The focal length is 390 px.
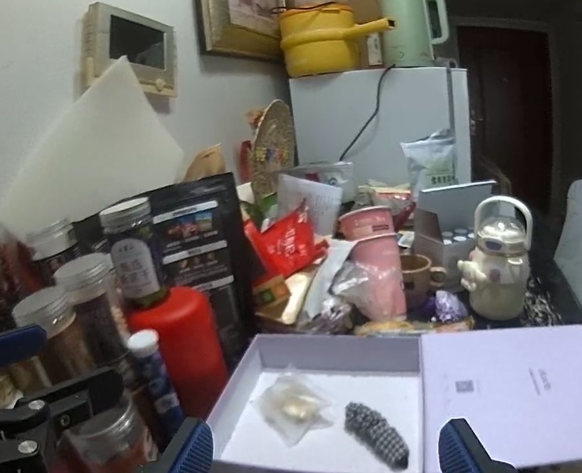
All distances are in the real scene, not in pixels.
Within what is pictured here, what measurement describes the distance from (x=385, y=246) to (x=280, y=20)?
2.781ft

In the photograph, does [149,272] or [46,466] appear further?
[149,272]

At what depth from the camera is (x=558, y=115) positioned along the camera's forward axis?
300.7cm

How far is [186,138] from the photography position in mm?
809

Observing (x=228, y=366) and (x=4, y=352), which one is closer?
(x=4, y=352)

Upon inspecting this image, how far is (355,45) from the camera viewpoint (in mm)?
1064

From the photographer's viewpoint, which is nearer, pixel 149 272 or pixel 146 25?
pixel 149 272

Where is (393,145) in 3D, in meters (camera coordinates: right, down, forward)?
(0.285, -0.267, 1.083)

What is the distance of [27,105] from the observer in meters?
0.440

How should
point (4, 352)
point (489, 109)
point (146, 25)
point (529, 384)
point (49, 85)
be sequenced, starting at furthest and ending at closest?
point (489, 109) > point (146, 25) > point (49, 85) > point (529, 384) > point (4, 352)

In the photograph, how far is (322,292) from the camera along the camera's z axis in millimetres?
559

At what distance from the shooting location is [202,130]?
0.865 metres

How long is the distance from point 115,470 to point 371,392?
1.038 feet

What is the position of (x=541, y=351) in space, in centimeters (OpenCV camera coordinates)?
(28.7, 12.0, 37.1)

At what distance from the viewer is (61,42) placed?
1.577 feet

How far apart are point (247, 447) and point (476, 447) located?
370 millimetres

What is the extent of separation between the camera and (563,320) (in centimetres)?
53.9

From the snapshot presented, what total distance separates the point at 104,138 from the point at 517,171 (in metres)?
3.880

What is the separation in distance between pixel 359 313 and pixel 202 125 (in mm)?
572

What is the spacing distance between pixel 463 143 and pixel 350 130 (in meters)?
0.320

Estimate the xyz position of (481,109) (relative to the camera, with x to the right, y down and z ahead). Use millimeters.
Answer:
(1812, -1331, 3430)

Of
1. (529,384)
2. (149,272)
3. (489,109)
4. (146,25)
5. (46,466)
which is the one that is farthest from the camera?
(489,109)

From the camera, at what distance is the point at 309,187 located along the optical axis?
696 mm
